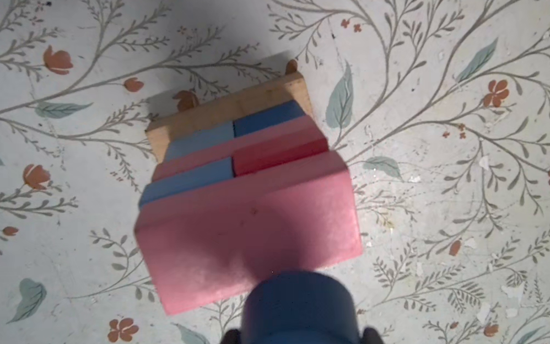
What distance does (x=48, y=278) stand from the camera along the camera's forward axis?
0.206 meters

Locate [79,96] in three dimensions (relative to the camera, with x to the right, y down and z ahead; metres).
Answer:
(-0.088, -0.033, 0.173)

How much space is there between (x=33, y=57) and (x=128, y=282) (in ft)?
0.380

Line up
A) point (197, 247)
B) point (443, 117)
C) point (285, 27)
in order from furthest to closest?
point (443, 117) > point (285, 27) > point (197, 247)

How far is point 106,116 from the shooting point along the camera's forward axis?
17.8 centimetres

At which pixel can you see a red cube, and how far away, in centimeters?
(278, 156), 11.8 centimeters

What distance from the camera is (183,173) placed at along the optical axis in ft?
0.419

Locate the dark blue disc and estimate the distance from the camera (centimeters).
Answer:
(298, 339), 8.3 centimeters

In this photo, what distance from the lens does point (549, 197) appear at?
231 mm

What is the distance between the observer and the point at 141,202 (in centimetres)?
11.9

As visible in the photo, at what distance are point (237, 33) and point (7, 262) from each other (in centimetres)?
15.7

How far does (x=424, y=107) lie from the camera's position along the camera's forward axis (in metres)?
0.196

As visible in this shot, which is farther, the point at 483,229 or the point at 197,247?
the point at 483,229

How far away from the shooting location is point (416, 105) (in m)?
0.195

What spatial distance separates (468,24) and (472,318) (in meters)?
0.190

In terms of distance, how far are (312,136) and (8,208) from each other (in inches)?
6.19

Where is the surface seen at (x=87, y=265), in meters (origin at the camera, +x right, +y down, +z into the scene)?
(-0.097, 0.045, 0.206)

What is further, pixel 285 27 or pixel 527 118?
pixel 527 118

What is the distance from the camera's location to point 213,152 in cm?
13.7
